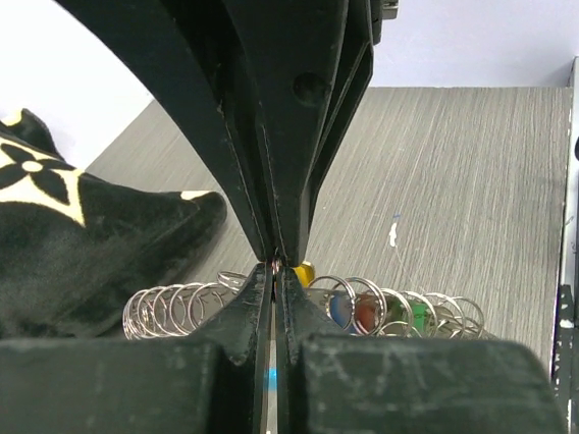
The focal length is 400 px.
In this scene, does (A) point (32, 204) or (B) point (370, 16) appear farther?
(A) point (32, 204)

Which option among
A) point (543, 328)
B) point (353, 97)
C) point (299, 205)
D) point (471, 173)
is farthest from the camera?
point (471, 173)

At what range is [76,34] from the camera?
0.68 meters

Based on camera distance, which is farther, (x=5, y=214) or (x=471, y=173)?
(x=471, y=173)

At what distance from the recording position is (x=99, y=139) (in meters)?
0.75

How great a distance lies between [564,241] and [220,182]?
0.38 metres

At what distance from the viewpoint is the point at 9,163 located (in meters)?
0.38

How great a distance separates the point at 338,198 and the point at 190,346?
0.46m

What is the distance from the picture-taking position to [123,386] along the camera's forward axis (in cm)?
3.2

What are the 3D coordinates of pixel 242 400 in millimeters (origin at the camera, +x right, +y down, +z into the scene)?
(-6, 25, 53)

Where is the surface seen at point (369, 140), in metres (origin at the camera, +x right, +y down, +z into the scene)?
(0.109, -0.104, 0.550)

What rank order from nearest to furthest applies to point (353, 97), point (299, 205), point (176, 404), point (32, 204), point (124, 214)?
point (176, 404)
point (299, 205)
point (353, 97)
point (32, 204)
point (124, 214)

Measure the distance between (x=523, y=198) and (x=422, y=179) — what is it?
10.6 centimetres

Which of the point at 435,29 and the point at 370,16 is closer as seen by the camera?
the point at 370,16

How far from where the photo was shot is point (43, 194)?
1.198ft

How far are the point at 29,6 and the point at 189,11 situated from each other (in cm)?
72.1

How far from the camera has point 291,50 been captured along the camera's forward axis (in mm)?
75

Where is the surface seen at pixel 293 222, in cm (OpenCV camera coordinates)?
(0.1, 0.2, 12.6)

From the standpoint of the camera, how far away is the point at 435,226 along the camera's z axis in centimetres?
42.6

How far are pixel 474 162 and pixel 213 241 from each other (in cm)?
32.5

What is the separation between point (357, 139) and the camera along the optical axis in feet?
1.83

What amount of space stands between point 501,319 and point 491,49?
1.390 ft

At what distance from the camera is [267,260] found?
14.3cm
